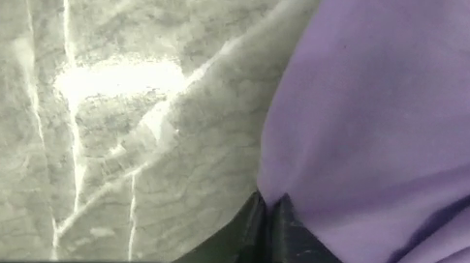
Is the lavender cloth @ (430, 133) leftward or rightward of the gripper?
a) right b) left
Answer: a) right
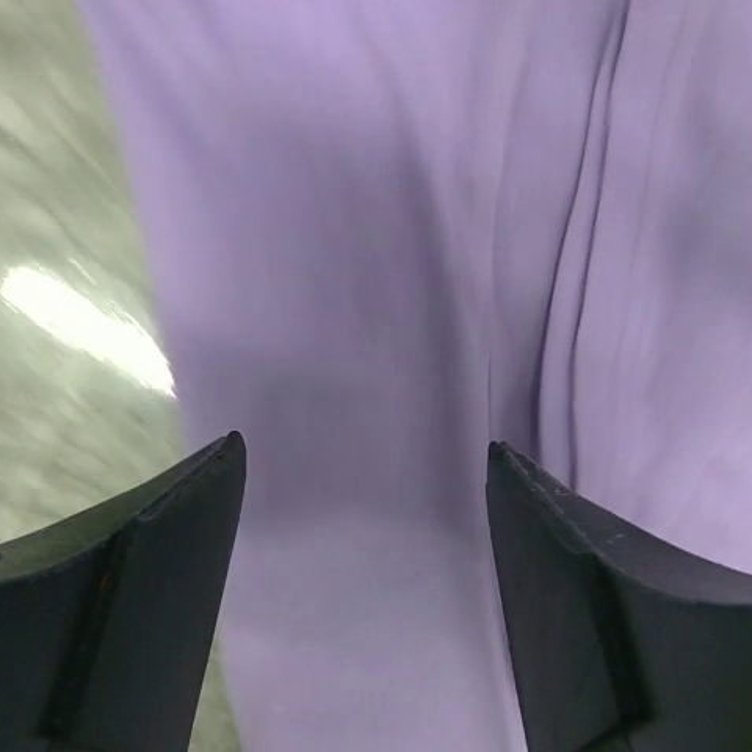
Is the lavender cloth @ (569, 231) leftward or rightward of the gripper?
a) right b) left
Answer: a) right
